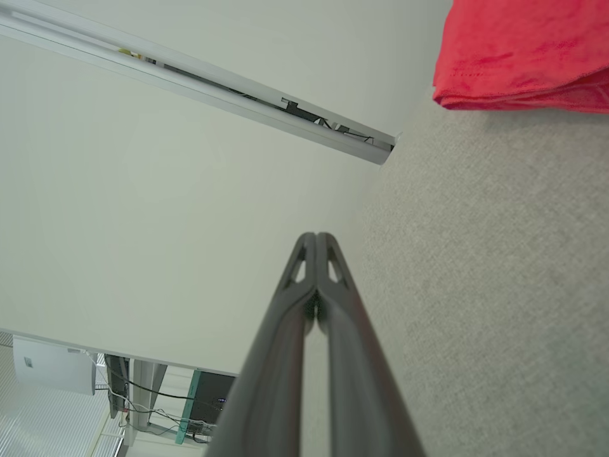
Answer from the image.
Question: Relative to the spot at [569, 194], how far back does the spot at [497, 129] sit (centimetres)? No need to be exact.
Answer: 6 cm

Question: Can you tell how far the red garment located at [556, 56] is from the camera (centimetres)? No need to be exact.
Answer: 12 cm

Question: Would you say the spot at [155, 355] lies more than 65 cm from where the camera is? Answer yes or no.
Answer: Yes

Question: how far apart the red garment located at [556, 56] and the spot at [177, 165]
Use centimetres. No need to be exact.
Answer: 74 cm

